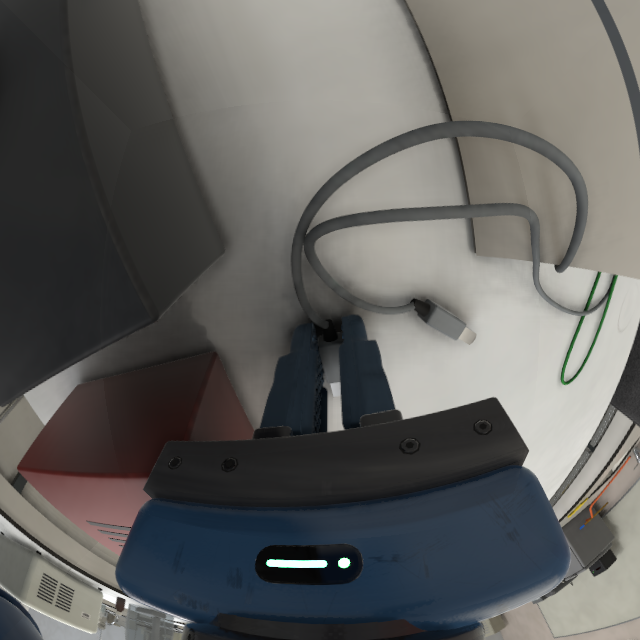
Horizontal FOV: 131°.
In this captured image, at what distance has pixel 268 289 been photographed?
14.0 cm

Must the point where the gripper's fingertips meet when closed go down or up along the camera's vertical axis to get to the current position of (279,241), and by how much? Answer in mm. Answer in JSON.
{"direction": "up", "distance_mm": 50}

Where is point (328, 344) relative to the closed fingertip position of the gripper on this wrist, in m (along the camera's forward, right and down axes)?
(-0.010, -0.002, 0.001)

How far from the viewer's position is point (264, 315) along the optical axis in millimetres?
145

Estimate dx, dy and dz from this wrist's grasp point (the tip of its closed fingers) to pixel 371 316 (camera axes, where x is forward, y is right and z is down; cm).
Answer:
(0.1, 2.2, -1.4)

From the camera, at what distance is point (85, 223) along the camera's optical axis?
0.135ft

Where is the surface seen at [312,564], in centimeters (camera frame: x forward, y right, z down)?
(3.4, -0.1, 4.1)

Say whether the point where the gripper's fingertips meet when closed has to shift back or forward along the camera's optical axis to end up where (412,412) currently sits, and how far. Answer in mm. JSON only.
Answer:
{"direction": "forward", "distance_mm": 38}

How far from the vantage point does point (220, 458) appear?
0.206 feet

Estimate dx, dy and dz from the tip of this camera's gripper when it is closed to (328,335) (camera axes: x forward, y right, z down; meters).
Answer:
(-0.010, -0.002, -0.004)

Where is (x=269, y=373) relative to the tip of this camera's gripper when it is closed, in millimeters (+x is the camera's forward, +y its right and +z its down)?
(7, -36, 19)

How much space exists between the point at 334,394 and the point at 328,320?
0.151ft

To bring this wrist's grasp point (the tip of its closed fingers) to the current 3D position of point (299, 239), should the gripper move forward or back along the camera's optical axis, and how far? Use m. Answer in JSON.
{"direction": "back", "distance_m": 0.058}

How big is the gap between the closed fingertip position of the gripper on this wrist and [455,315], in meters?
0.078

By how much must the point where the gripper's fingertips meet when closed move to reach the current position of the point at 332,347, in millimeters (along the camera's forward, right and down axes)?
(-10, 0, 2)

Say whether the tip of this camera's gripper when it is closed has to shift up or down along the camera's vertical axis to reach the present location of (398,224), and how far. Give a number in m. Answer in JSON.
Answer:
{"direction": "up", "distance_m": 0.061}

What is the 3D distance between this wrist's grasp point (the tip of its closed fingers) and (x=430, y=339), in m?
0.064

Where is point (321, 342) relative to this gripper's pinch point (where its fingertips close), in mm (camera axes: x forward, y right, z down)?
(-7, -6, 0)
